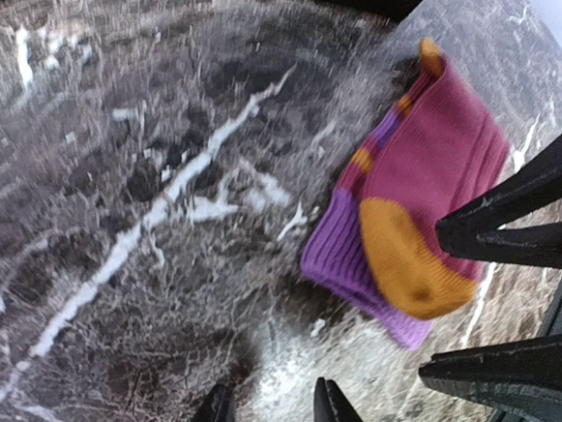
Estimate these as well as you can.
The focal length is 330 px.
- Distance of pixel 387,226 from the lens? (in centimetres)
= 13.2
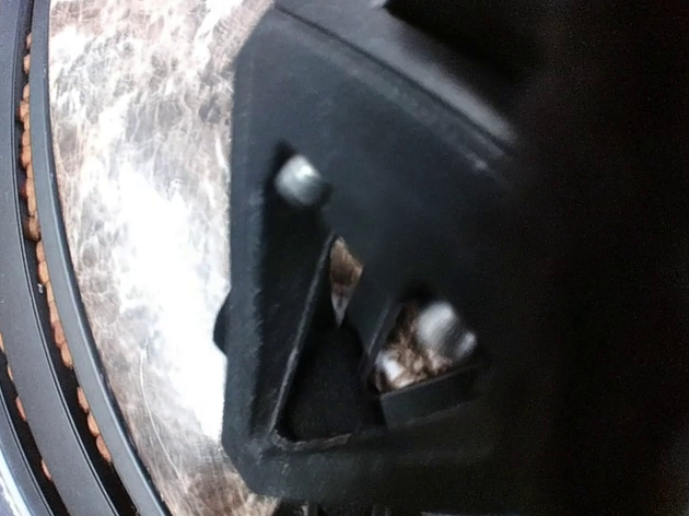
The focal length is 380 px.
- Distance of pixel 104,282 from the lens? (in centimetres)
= 8.4
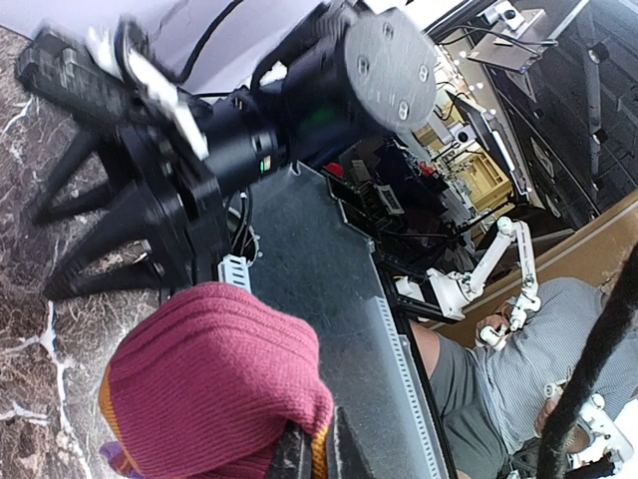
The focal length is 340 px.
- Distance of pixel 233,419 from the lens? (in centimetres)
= 9.7
